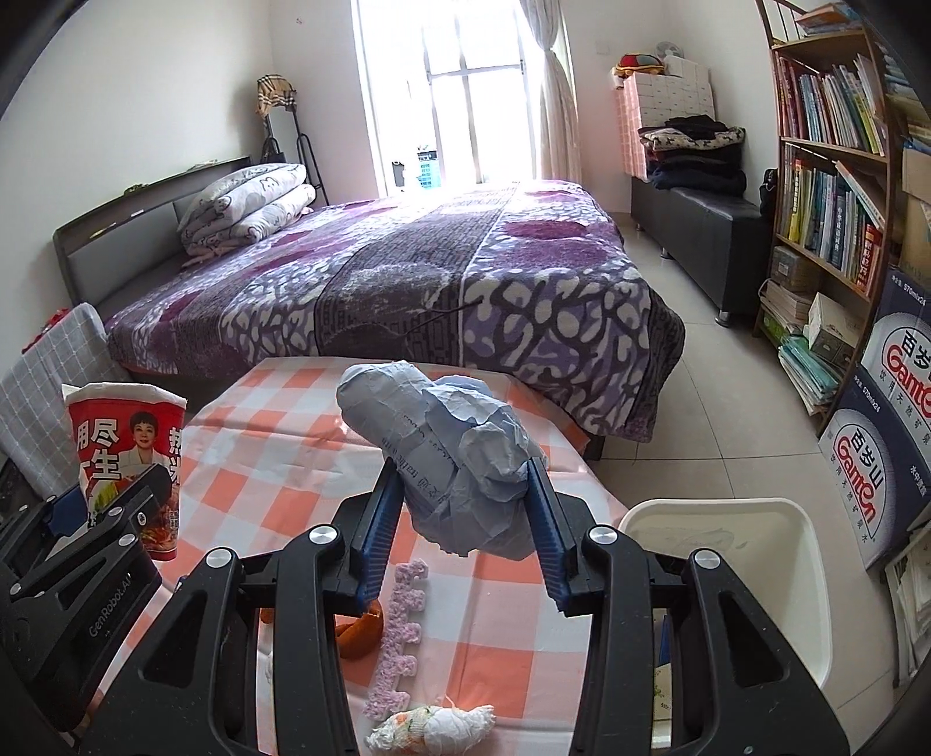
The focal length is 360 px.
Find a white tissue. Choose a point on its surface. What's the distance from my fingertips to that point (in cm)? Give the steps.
Where the fingertips would meet: at (468, 478), depth ≈ 12.9 cm
White tissue: at (460, 447), depth ≈ 10.7 cm
Forward = object depth − fingertip depth = 10.7 − 12.9 = -2.2 cm
Right of the fingertips ≈ -0.3 cm
Down from the fingertips ≈ -1.6 cm
Straight-line distance = √(forward² + right² + down²) = √((-2.2)² + (-0.3)² + (-1.6)²) = 2.7 cm
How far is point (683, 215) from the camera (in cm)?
113.2
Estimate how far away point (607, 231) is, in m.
0.689
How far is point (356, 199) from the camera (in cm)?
237.2
